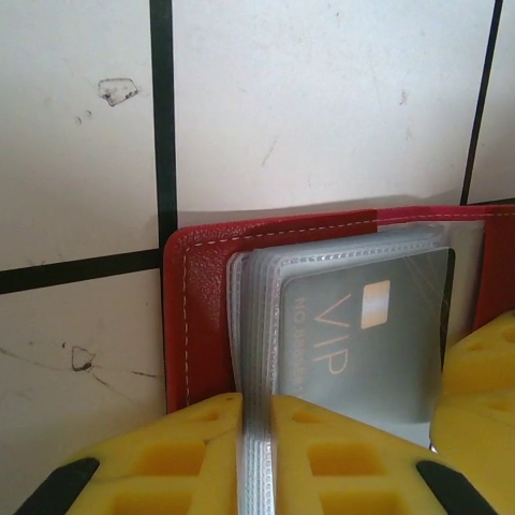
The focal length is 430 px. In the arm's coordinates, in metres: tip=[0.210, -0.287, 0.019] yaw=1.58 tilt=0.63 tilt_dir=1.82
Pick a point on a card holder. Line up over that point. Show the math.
Card holder: at (200, 311)
Where the gripper would land: (257, 414)
Gap right in the picture ≈ -0.010 m
Gap up in the picture ≈ 0.024 m
Picture right, in the arm's axes = (cos(yaw), sin(yaw)) = (cos(1.58), sin(1.58)) = (-0.009, 1.000)
Picture up, in the arm's axes = (-sin(yaw), cos(yaw)) = (-1.000, -0.009)
Move = gap right × picture right + gap up × picture up = -0.010 × (-0.009, 1.000) + 0.024 × (-1.000, -0.009) = (-0.024, -0.010) m
New position = tip + move = (0.210, -0.287) + (-0.024, -0.010) = (0.186, -0.297) m
Length of the move = √((-0.024)² + (-0.010)²) = 0.026 m
Lined up to begin with (within 0.02 m)? 0.026 ≥ 0.02, so no
